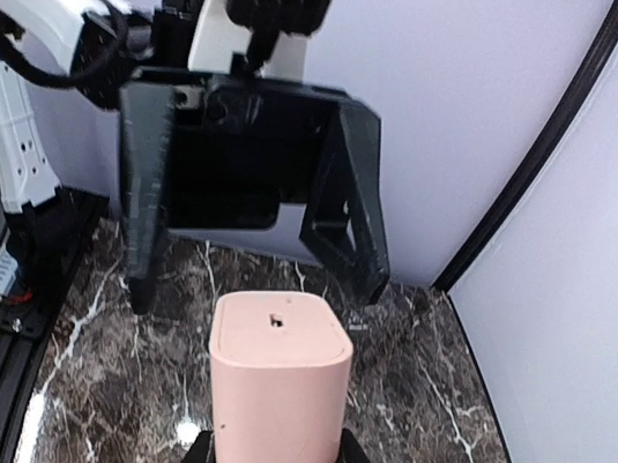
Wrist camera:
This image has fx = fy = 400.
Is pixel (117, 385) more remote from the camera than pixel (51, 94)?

Nope.

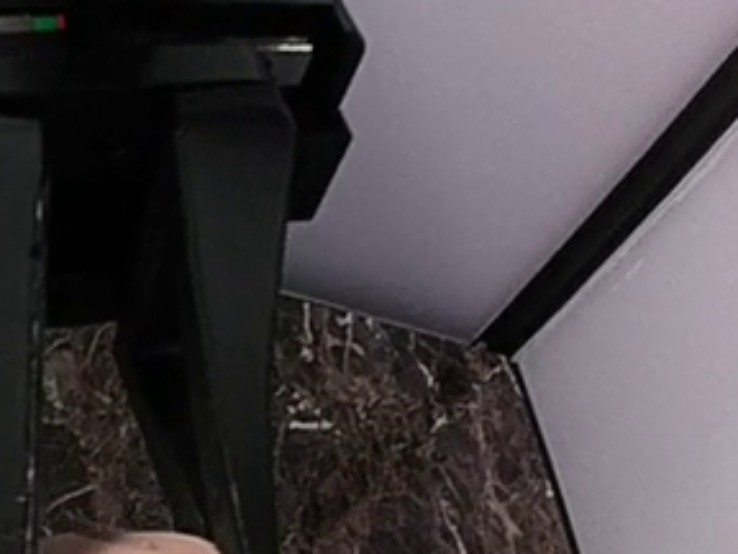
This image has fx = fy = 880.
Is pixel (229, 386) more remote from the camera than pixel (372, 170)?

Nope.

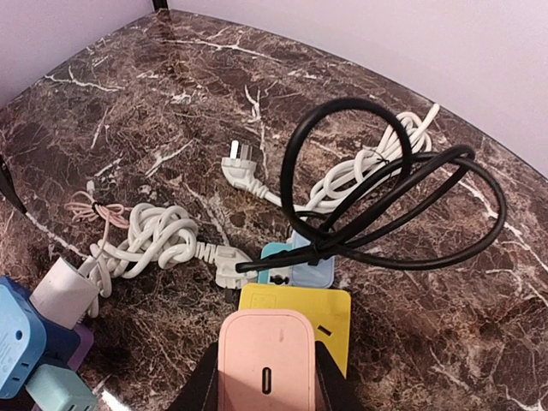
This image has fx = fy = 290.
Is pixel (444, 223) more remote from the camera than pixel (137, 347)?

Yep.

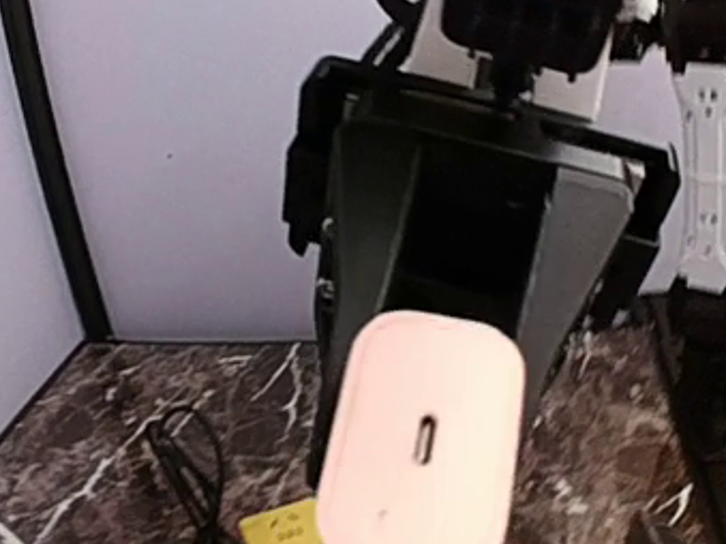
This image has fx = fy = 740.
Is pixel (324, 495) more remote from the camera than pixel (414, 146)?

Nope.

